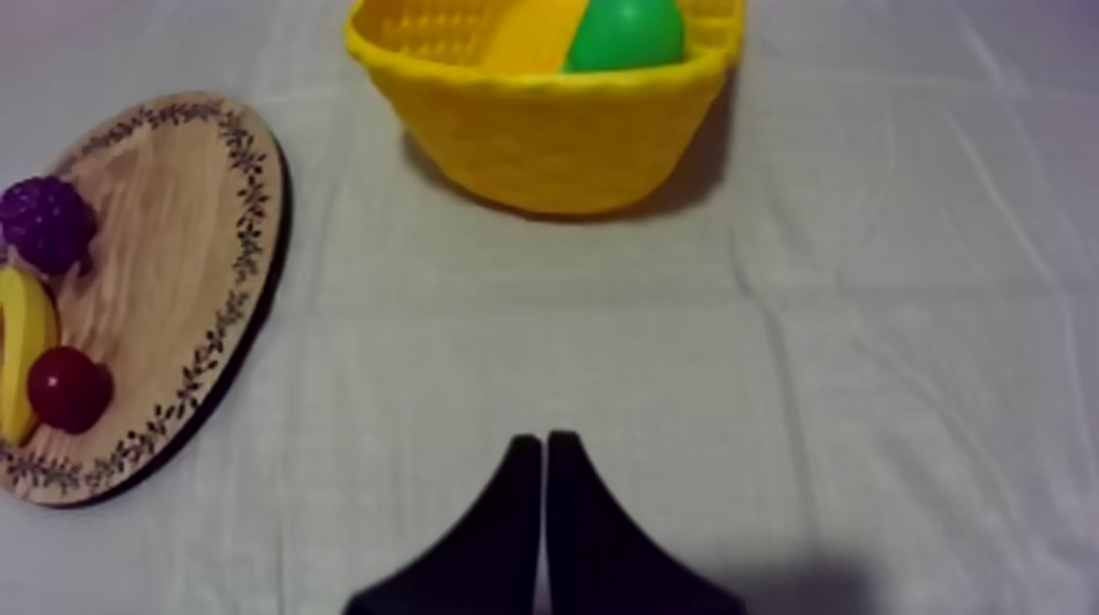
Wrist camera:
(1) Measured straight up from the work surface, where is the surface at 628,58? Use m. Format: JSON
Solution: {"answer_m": 0.042}
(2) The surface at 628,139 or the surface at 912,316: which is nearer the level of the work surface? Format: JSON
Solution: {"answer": "surface at 912,316"}
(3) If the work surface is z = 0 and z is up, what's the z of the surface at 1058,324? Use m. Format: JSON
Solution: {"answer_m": 0.000}
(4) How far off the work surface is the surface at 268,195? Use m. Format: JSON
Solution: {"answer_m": 0.015}
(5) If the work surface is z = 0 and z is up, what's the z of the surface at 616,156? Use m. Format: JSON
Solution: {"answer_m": 0.057}
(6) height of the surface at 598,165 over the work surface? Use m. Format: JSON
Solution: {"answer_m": 0.052}
